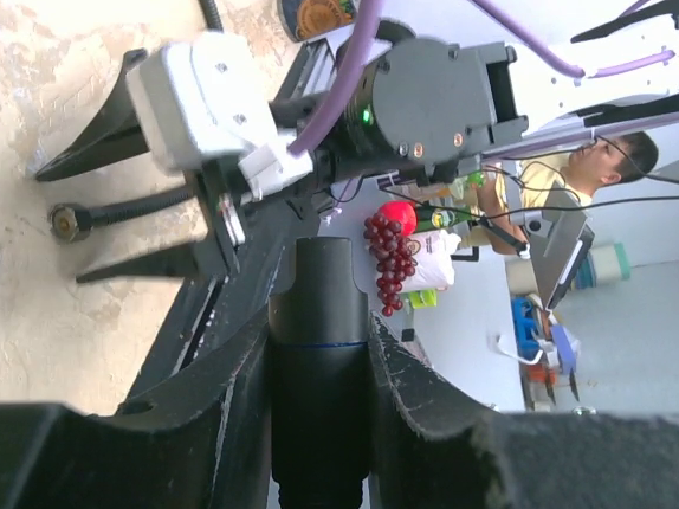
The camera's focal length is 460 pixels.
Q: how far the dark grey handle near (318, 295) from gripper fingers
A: Something like 1.5 inches.
